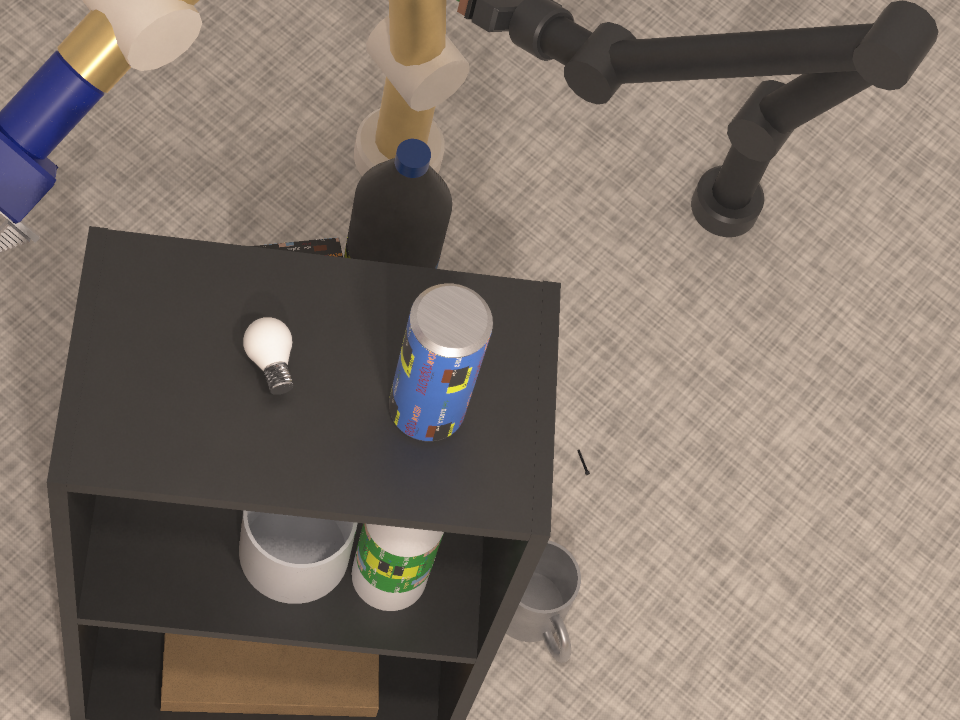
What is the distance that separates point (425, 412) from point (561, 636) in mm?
543

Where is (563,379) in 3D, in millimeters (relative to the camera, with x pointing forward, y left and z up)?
(2044, -83, -19)

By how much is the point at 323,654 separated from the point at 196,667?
0.11 metres

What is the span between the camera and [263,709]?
1.82 meters

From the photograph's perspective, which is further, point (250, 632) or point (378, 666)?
point (378, 666)

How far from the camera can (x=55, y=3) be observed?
2.16 m

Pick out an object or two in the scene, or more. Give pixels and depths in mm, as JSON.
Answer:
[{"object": "can", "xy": [439, 361], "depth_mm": 1296}, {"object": "mug", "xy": [548, 602], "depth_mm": 1929}]

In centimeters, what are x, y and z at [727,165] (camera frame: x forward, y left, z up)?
(207.6, -25.0, 19.6)

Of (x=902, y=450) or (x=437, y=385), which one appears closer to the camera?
(x=437, y=385)

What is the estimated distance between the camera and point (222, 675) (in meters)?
1.81

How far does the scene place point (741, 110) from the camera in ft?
6.57

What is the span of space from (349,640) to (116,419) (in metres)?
0.32

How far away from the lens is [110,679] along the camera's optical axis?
5.988 ft

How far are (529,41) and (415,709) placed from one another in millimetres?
665

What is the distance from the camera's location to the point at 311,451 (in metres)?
1.39

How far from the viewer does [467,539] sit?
5.433 ft

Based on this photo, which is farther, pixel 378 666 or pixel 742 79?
pixel 742 79

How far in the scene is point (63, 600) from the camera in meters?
1.54
